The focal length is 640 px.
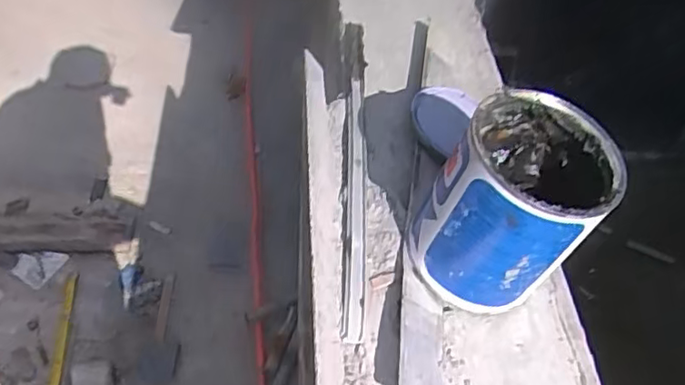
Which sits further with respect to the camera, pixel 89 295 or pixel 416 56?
pixel 89 295

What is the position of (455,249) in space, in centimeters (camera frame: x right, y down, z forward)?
(7.3, 3.7, 41.4)

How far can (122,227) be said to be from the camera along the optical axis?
1804mm

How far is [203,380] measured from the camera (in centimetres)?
153.0

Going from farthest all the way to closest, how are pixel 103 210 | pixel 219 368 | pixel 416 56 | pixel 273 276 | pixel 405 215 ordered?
1. pixel 103 210
2. pixel 273 276
3. pixel 219 368
4. pixel 416 56
5. pixel 405 215

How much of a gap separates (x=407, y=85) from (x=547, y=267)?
0.257m

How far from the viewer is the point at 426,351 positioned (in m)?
0.413

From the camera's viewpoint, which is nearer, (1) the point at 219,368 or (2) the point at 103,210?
(1) the point at 219,368

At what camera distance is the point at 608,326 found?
1.583 metres

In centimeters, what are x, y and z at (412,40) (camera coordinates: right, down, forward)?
(6.9, -15.0, 63.0)

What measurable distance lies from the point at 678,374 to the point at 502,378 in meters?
1.324

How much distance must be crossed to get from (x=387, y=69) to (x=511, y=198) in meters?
0.284

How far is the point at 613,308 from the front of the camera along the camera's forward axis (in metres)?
1.600

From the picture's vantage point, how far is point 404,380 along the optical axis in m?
0.392

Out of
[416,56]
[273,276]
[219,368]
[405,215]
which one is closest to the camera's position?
[405,215]

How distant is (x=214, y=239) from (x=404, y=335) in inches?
56.13

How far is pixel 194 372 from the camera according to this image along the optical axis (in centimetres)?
155.2

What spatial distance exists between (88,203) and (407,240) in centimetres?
163.0

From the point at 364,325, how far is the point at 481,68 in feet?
0.999

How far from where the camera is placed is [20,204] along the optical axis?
192.4cm

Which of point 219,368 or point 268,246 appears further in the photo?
point 268,246

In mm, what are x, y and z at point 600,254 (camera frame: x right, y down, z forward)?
(676, 163, 1677)

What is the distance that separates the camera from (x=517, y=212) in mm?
366
